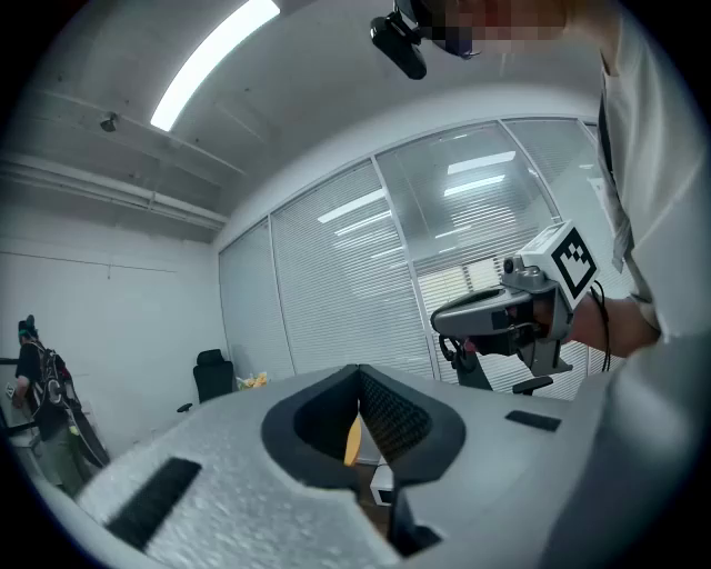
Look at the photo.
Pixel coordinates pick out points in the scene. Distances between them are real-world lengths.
| Euclidean the spot at pixel (x=417, y=223)–the spot at pixel (x=478, y=208) | 40.8 cm. |
| the spot at pixel (x=440, y=246) depth | 94.4 cm. |
| the spot at pixel (x=478, y=208) observed depth | 85.8 cm. |
| camera range to the spot at pixel (x=228, y=235) | 181.3 cm. |
